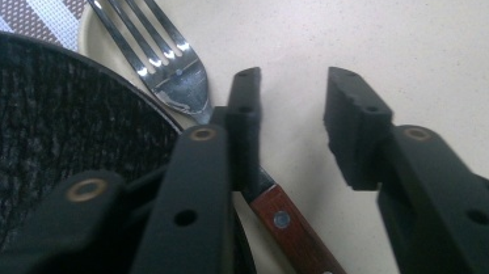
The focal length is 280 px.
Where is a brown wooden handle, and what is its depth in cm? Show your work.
Pixel: (312, 260)
Edges: (283, 250), (311, 228)
Apparent size = √((311 − 283)² + (250 − 228)²) = 36 px
Physical size ≈ 1.3 cm
Depth = focal length × physical size ÷ apparent size = 280 × 1.3 ÷ 36 = 10.1 cm
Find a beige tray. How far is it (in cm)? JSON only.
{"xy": [439, 29], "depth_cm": 13.6}
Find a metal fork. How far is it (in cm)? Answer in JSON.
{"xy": [176, 81], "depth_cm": 11.9}
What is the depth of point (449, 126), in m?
0.127
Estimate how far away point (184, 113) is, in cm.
11.8
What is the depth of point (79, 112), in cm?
9.8
